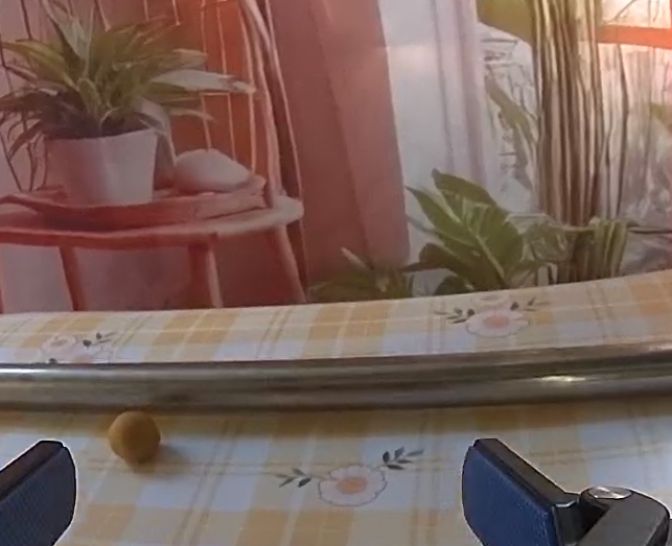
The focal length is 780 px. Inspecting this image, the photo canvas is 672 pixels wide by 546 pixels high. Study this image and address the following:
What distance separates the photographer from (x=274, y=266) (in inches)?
34.22

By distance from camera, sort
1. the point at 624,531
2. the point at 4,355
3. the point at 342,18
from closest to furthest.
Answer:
the point at 624,531, the point at 4,355, the point at 342,18

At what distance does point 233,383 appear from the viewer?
41.4cm

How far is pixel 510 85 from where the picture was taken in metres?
0.727

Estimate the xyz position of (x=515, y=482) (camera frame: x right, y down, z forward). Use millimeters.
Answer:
(28, 32, 115)

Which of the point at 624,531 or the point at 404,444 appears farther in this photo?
the point at 404,444

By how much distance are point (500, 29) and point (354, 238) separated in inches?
10.75

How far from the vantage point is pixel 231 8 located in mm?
748

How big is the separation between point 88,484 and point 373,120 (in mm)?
507

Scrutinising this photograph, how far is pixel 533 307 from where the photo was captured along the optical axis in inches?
19.43

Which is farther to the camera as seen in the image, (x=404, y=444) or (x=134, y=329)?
(x=134, y=329)

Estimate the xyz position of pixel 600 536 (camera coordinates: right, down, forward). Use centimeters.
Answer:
(3.2, 3.1, 8.6)

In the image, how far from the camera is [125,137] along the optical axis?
833 millimetres

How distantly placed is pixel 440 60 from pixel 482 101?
57mm

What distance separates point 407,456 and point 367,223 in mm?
481

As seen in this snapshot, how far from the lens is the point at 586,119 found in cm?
72.0

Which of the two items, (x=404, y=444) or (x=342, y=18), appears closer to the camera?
(x=404, y=444)

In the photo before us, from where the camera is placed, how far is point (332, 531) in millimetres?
332

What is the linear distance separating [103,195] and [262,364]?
1.733ft

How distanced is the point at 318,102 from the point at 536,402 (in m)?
0.475

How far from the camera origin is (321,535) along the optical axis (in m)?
0.331

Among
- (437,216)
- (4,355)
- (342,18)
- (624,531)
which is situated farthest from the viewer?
(437,216)

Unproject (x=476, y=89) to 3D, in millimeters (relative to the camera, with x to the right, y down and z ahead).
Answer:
(137, -177, 738)
